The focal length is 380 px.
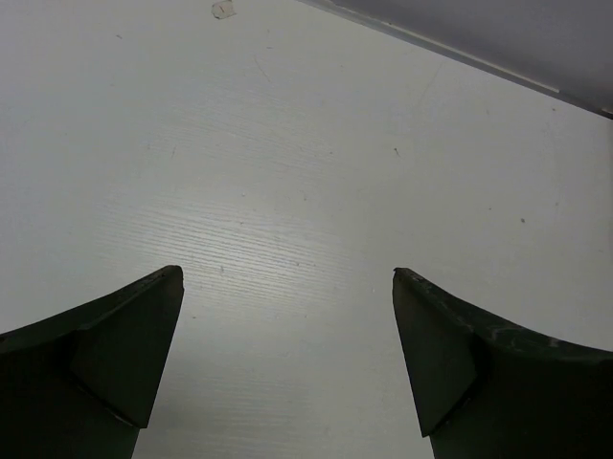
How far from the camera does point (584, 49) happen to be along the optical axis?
20.89 inches

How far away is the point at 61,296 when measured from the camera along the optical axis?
32.9 centimetres

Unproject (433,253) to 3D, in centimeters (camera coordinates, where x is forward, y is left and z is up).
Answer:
(45.3, -16.2, -2.5)

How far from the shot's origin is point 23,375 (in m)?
0.067

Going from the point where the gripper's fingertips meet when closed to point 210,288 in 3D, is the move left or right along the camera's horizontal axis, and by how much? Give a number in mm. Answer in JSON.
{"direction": "left", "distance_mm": 82}

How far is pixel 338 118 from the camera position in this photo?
454 millimetres

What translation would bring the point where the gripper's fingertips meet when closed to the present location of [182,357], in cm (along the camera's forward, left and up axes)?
(19.8, 10.3, -9.9)

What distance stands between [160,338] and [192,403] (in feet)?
0.820

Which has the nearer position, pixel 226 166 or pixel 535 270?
pixel 226 166

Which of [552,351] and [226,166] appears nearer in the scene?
[552,351]

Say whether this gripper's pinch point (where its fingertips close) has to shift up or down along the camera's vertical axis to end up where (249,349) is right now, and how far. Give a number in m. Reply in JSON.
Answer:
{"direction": "down", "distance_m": 0.097}

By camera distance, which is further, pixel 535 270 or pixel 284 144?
pixel 535 270

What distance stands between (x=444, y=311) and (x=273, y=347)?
0.300 metres

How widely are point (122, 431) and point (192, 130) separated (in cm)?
34.3

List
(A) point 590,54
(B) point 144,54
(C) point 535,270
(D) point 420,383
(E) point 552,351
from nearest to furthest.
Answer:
(E) point 552,351
(D) point 420,383
(B) point 144,54
(C) point 535,270
(A) point 590,54

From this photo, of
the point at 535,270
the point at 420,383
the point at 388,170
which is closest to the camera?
the point at 420,383

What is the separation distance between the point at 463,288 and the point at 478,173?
0.160 meters

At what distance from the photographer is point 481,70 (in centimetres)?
54.5

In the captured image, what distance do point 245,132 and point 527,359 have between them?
0.389 metres

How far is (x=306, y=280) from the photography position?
0.399m

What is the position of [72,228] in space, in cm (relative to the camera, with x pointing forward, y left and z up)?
(34.3, 20.9, 0.5)

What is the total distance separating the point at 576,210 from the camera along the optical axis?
543 millimetres

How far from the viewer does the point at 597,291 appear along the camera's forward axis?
52.2 centimetres

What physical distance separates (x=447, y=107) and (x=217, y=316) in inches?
15.96

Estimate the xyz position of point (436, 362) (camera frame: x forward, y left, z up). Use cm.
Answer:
(10.1, -3.7, -3.5)

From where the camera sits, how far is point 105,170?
36.2 cm

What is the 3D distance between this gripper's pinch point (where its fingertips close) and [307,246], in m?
0.259
